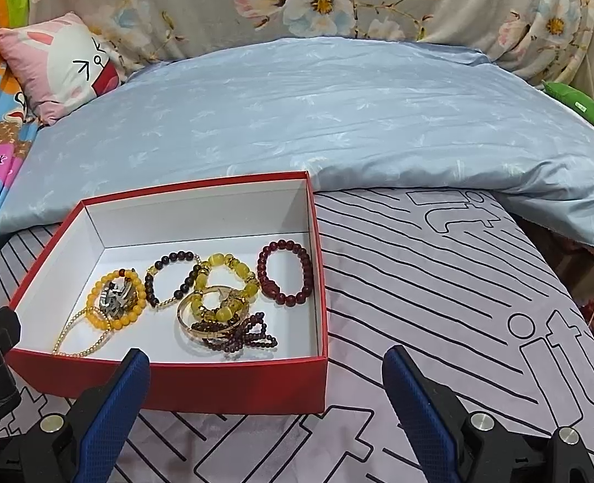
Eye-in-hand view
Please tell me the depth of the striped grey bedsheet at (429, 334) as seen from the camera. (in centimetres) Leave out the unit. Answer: 22.7
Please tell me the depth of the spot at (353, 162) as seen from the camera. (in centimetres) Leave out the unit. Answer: 35.9
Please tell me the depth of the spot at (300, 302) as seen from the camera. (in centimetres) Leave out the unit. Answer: 25.8
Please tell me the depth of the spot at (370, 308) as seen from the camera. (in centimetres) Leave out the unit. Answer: 25.0
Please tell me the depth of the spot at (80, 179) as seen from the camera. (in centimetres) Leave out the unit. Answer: 38.8
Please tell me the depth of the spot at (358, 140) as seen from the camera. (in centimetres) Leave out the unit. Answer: 40.9
